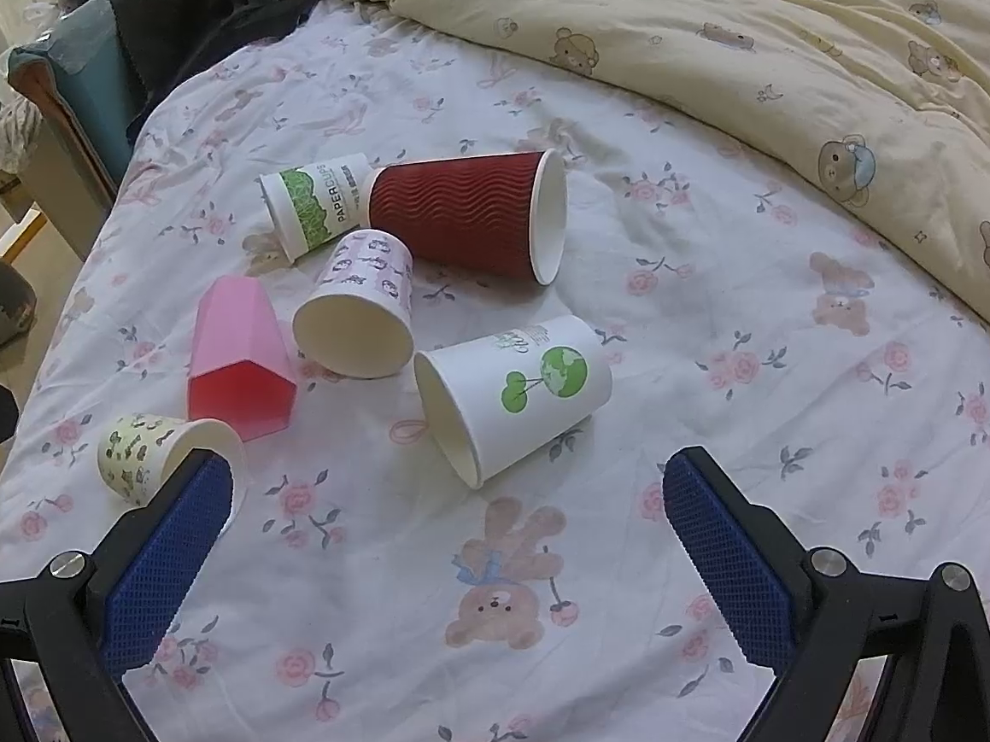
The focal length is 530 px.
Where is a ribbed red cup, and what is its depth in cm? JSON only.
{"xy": [494, 214], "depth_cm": 30.3}
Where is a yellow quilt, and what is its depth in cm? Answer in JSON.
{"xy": [831, 33], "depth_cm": 38.8}
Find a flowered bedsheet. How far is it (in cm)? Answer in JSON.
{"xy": [764, 330], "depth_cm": 27.6}
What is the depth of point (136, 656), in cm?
6.1
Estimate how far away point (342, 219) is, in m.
0.385
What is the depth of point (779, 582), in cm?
6.0
